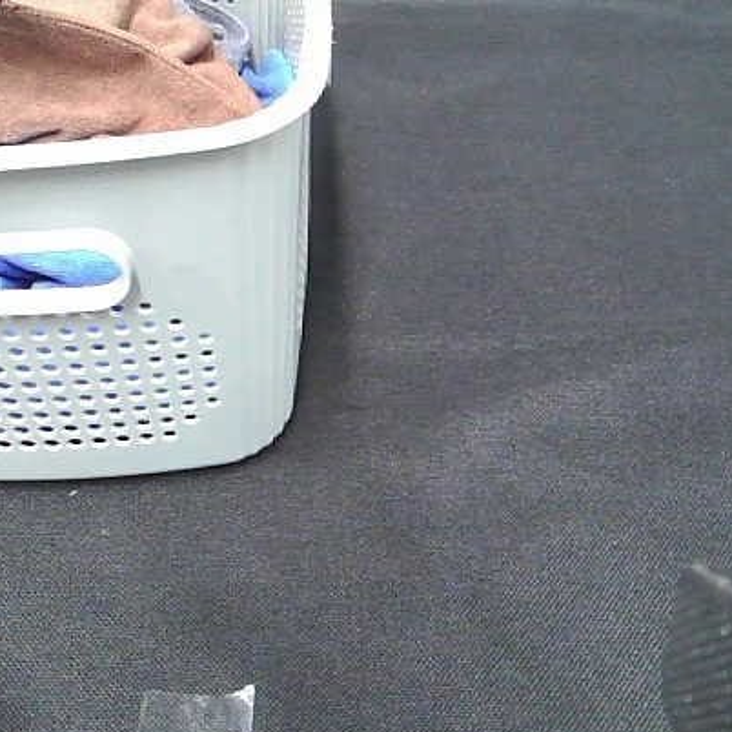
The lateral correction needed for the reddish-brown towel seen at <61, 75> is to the left.
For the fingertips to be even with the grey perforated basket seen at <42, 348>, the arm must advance 22 centimetres.
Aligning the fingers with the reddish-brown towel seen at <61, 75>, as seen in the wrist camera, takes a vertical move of 6 centimetres up.
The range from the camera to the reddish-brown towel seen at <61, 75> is 47 centimetres.
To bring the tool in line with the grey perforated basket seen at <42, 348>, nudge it left.
